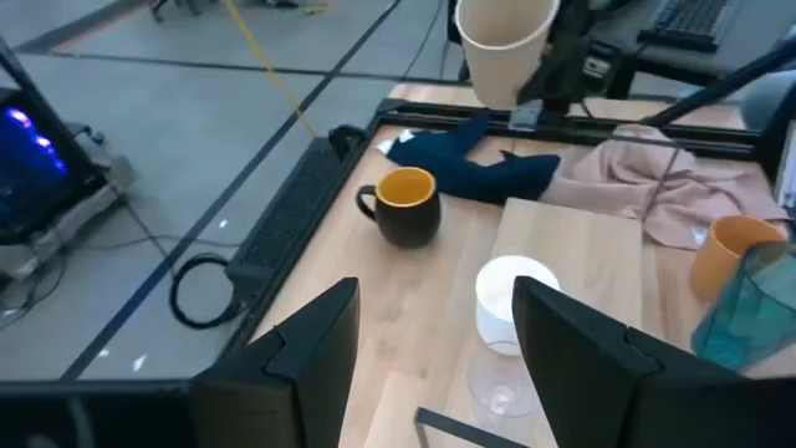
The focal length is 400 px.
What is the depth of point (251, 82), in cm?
311.0
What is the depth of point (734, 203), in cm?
63.2
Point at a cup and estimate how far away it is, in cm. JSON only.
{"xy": [736, 232], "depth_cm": 52.0}
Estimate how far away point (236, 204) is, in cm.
214.1
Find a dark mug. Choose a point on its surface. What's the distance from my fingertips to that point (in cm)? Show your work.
Where the fingertips would meet: at (438, 298), depth: about 11.0 cm
Dark mug: at (404, 213), depth: about 57.9 cm
Ahead = object depth - fingertip depth = 57.9 - 11.0 = 46.9 cm
Right of the fingertips: about -0.5 cm
Down from the fingertips: about -4.0 cm
Total distance = sqrt(ahead^2 + right^2 + down^2) = sqrt(46.9^2 + (-0.5)^2 + (-4.0)^2) = 47.1 cm
